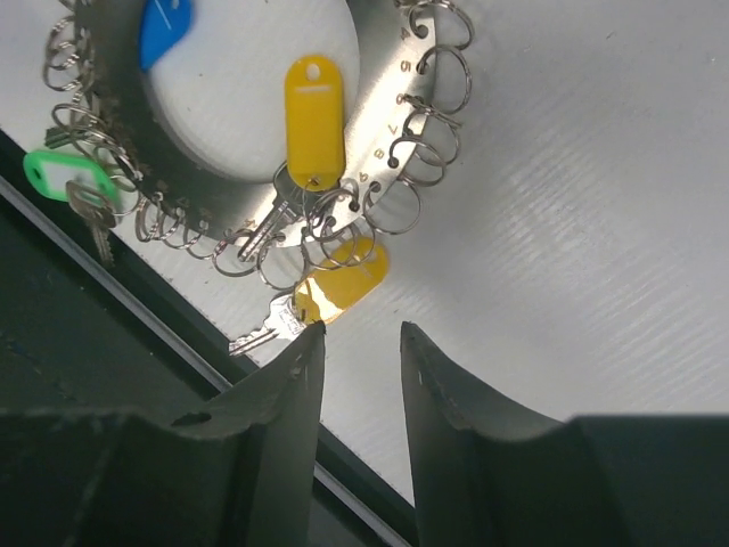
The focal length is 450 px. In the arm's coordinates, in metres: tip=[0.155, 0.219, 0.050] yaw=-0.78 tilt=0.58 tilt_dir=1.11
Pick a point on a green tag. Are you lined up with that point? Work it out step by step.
Green tag: pixel (49, 170)
Going straight down, the gripper lands at: (383, 286)
Gap right in the picture ~ -0.153 m
Gap up in the picture ~ 0.048 m
Picture right, in the arm's axes = (cos(yaw), sin(yaw)) = (cos(-0.78), sin(-0.78)) = (0.711, -0.703)
Picture up, in the arm's axes = (-sin(yaw), cos(yaw)) = (0.703, 0.711)
Move = gap right * picture right + gap up * picture up = -0.153 * (0.711, -0.703) + 0.048 * (0.703, 0.711) = (-0.075, 0.142) m
New position = tip + move = (0.155, 0.219) + (-0.075, 0.142) = (0.080, 0.361) m
Length of the move = sqrt((-0.075)**2 + 0.142**2) = 0.161 m
Lined up (within 0.02 m)? 0.161 >= 0.02, so no
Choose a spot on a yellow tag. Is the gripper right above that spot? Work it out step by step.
Yellow tag: pixel (314, 88)
Going straight down, the gripper lands at: (383, 286)
Gap right in the picture ~ -0.025 m
Gap up in the picture ~ 0.079 m
Picture right, in the arm's axes = (cos(yaw), sin(yaw)) = (cos(-0.78), sin(-0.78)) = (0.711, -0.703)
Picture up, in the arm's axes = (-sin(yaw), cos(yaw)) = (0.703, 0.711)
Move = gap right * picture right + gap up * picture up = -0.025 * (0.711, -0.703) + 0.079 * (0.703, 0.711) = (0.038, 0.074) m
New position = tip + move = (0.155, 0.219) + (0.038, 0.074) = (0.193, 0.293) m
Length of the move = sqrt(0.038**2 + 0.074**2) = 0.083 m
Lined up (within 0.02 m)? 0.083 >= 0.02, so no
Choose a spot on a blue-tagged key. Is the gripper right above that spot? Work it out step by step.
Blue-tagged key: pixel (168, 17)
Going straight down, the gripper lands at: (383, 286)
Gap right in the picture ~ -0.081 m
Gap up in the picture ~ 0.104 m
Picture right, in the arm's axes = (cos(yaw), sin(yaw)) = (cos(-0.78), sin(-0.78)) = (0.711, -0.703)
Picture up, in the arm's axes = (-sin(yaw), cos(yaw)) = (0.703, 0.711)
Move = gap right * picture right + gap up * picture up = -0.081 * (0.711, -0.703) + 0.104 * (0.703, 0.711) = (0.016, 0.131) m
New position = tip + move = (0.155, 0.219) + (0.016, 0.131) = (0.171, 0.350) m
Length of the move = sqrt(0.016**2 + 0.131**2) = 0.132 m
Lined up (within 0.02 m)? 0.132 >= 0.02, so no
